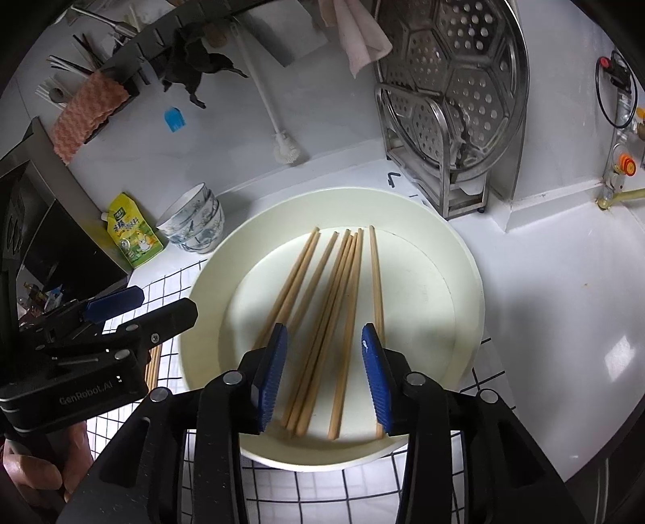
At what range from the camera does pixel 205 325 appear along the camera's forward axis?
0.259 meters

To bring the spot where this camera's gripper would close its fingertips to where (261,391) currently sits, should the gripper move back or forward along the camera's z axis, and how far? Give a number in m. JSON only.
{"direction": "back", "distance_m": 0.058}

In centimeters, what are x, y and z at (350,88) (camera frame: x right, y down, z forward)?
(4.7, -33.2, 34.9)

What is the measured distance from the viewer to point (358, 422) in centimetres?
18.2

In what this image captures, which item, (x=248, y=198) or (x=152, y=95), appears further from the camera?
(x=248, y=198)

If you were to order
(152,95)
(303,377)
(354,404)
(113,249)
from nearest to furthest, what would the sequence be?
(354,404), (303,377), (152,95), (113,249)

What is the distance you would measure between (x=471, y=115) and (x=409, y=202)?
0.121 metres

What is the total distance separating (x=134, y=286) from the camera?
0.534 ft

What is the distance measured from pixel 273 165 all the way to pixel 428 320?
1.315 ft

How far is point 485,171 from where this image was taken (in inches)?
7.58

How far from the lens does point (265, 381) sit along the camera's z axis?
7.6 centimetres

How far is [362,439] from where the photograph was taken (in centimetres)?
17.1

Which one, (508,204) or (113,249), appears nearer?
(508,204)

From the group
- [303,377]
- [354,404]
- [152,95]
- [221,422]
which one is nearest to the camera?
[221,422]

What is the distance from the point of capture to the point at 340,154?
44.5cm

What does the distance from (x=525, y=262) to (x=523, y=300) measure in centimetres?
6.0

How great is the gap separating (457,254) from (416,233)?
6.9cm

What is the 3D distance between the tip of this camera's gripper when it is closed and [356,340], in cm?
10.7

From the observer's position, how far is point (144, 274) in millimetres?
474

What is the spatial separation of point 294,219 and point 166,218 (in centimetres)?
27.6

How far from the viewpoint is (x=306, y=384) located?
0.699 feet

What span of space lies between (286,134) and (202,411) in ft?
1.484

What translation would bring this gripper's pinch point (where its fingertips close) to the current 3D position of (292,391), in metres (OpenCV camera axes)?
(-0.030, 0.073, 0.085)

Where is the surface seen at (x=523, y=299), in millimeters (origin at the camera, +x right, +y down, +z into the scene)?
(229, 29, 217)

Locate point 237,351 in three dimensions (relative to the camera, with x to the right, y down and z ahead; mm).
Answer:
(-97, 86, 258)

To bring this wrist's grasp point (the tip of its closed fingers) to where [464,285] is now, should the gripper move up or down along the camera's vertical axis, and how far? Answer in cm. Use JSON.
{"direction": "up", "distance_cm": 2.7}

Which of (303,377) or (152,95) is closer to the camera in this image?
(303,377)
